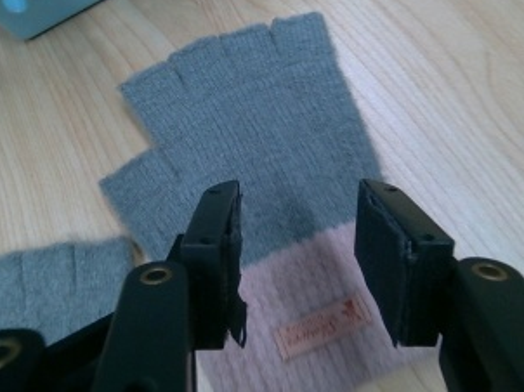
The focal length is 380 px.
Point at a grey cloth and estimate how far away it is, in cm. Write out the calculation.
Position in the image: (243, 104)
Edge pixels: (108, 196), (353, 103)
Apparent size = sqrt((353 - 108)^2 + (196 - 103)^2) = 262 px
Physical size ≈ 10.7 cm
Depth = focal length * physical size / apparent size = 380 * 10.7 / 262 = 15.5 cm
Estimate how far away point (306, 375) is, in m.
0.119
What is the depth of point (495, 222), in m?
0.143
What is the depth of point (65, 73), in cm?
18.3
